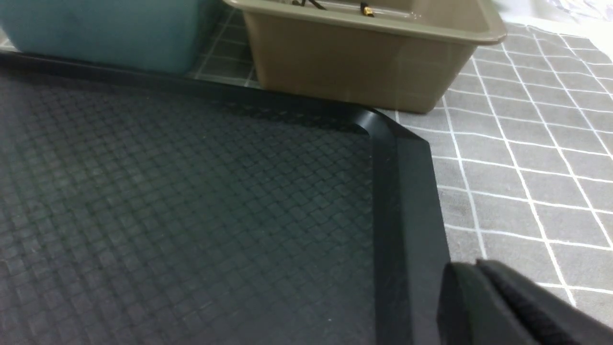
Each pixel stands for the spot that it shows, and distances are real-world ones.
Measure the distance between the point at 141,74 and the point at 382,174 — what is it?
0.230 meters

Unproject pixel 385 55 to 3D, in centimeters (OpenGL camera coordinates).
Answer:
(5.8, 10.3, -35.9)

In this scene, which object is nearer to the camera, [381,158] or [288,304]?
[288,304]

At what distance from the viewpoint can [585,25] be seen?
2.053 feet

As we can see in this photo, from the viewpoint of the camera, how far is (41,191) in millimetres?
283

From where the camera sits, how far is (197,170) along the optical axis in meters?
0.314

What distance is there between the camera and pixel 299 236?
279 millimetres

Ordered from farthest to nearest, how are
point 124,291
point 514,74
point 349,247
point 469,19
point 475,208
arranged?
point 514,74, point 469,19, point 475,208, point 349,247, point 124,291

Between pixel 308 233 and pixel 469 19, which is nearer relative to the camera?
pixel 308 233

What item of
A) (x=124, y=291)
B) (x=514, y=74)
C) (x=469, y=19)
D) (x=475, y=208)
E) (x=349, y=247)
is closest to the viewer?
(x=124, y=291)

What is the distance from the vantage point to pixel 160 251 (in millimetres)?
258

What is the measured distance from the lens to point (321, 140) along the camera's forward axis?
0.359 metres

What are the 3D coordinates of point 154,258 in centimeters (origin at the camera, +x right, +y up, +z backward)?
(-9.4, -4.5, -25.5)

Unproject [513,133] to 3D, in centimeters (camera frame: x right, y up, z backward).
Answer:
(18.6, 4.4, -40.9)

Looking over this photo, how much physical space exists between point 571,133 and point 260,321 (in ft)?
1.161

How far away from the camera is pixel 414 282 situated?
23.6cm

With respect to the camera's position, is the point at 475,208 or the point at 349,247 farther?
the point at 475,208

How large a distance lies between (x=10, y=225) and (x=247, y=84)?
8.91 inches

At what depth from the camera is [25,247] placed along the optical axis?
0.251m

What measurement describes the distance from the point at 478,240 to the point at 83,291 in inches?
9.83

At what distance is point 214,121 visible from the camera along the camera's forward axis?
0.360 meters

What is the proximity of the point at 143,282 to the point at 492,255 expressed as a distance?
222mm

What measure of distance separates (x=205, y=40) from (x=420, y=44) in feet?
0.734
